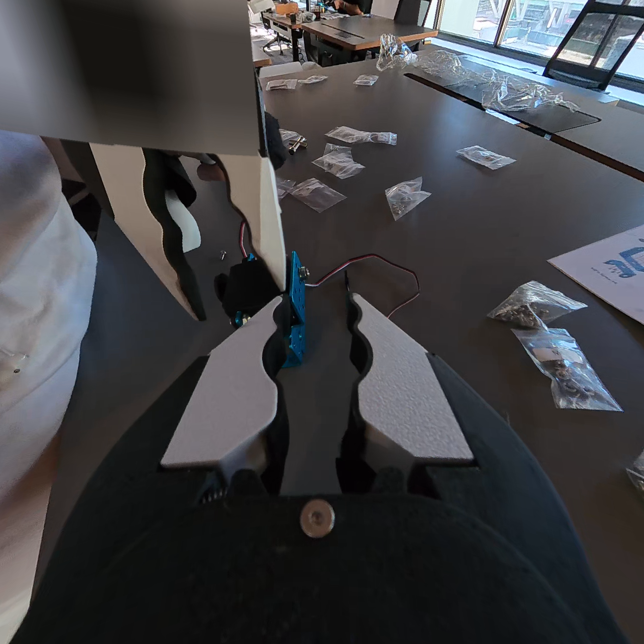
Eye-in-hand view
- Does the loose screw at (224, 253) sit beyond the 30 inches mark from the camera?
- no
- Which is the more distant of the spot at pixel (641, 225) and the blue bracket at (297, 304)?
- the spot at pixel (641, 225)
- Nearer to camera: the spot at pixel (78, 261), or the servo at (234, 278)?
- the servo at (234, 278)
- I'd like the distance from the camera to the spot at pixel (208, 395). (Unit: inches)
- 3.1 inches
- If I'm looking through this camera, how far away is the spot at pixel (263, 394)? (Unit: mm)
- 79 millimeters
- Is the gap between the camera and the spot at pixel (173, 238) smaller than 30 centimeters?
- yes
